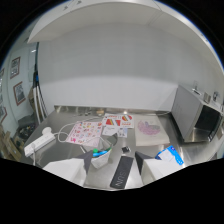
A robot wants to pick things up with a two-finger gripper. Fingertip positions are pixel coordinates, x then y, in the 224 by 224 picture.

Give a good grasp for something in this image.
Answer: [[120, 151], [131, 149]]

